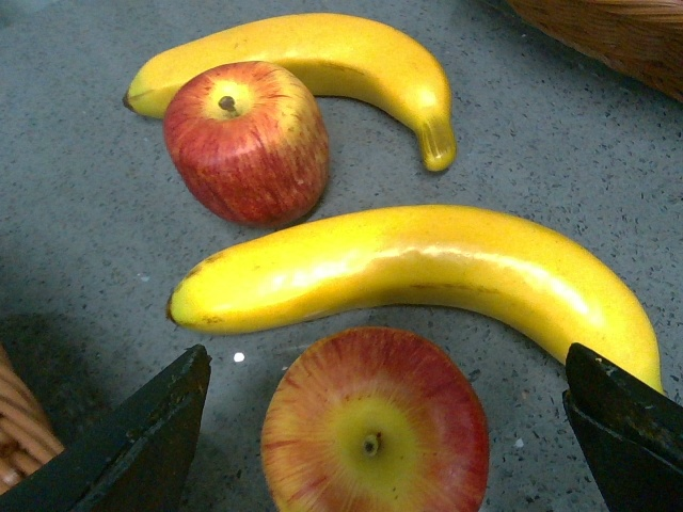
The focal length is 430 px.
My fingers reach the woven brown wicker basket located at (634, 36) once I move 13.3 centimeters right, 6.2 centimeters up and 15.4 centimeters forward.
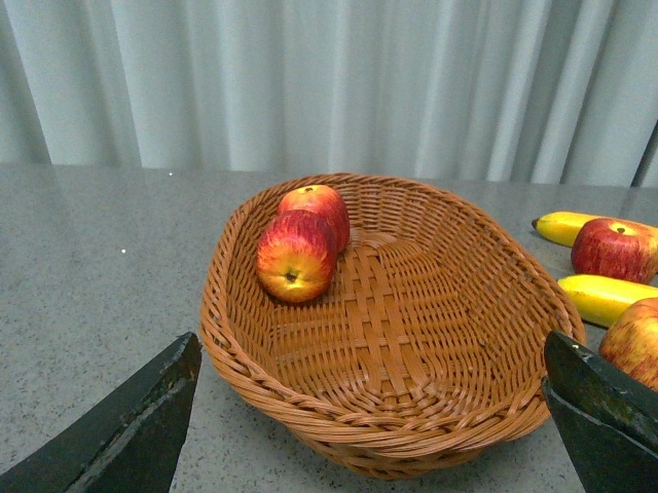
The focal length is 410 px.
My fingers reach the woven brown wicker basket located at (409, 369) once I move 4.6 centimeters right, 13.9 centimeters down and 12.4 centimeters forward.
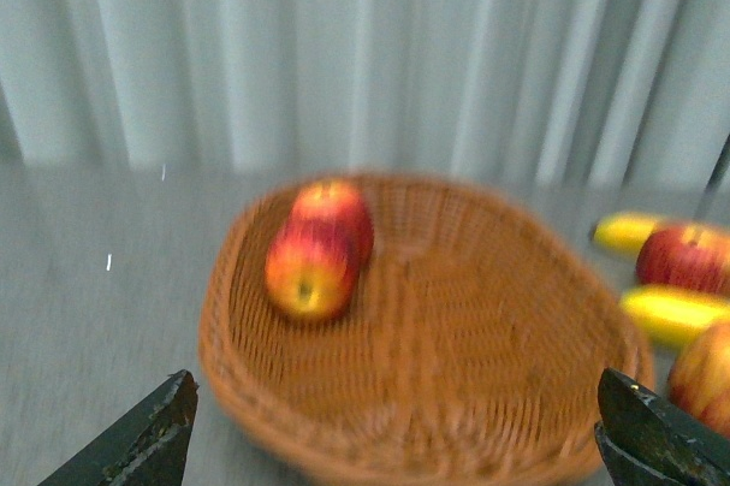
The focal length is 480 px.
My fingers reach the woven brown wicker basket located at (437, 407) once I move 4.4 centimeters right, 13.3 centimeters down and 12.3 centimeters forward.
